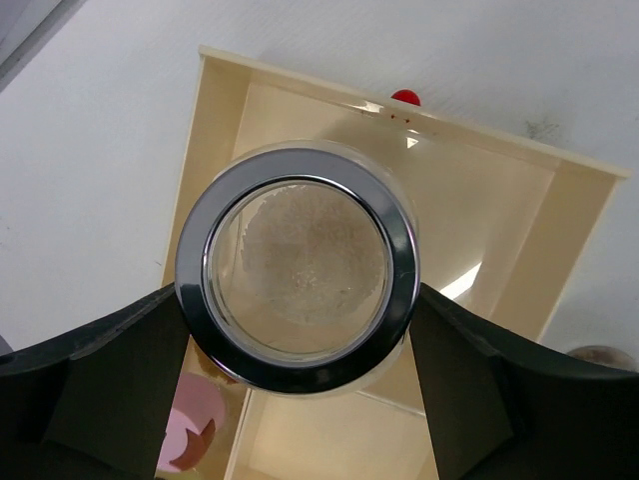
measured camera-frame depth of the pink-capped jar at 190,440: 0.224m.
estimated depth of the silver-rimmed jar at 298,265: 0.131m.
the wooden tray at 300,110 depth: 0.270m.
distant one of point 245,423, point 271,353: Point 245,423.
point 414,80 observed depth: 0.259m.
